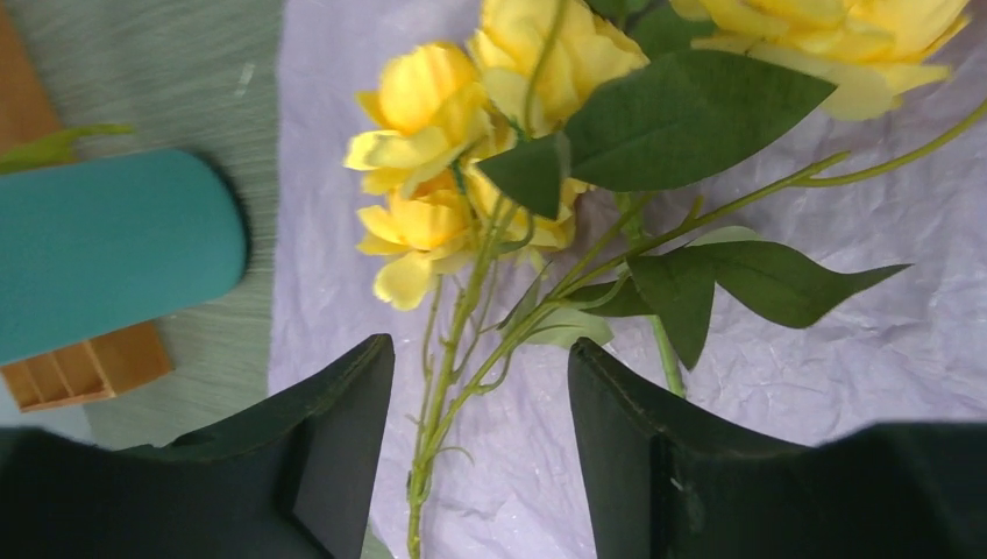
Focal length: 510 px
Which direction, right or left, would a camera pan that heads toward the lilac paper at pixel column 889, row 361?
right
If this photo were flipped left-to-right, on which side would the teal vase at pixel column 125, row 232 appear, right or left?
right
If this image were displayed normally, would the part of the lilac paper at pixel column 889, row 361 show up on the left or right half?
right
